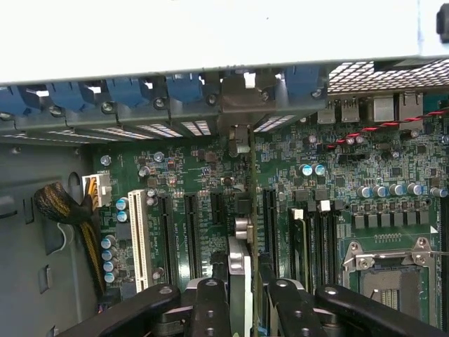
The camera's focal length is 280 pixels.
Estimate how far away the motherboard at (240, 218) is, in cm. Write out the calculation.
Real span ~ 27.4 cm
Edge pixels: (99, 217), (441, 221)
Apparent span = sqrt((441 - 99)**2 + (221 - 217)**2) = 342 px
Depth = focal length * real span / apparent span = 280 * 27.4 / 342 = 22.4 cm
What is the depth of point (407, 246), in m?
0.222
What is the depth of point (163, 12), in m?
0.064
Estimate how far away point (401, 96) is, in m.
0.187
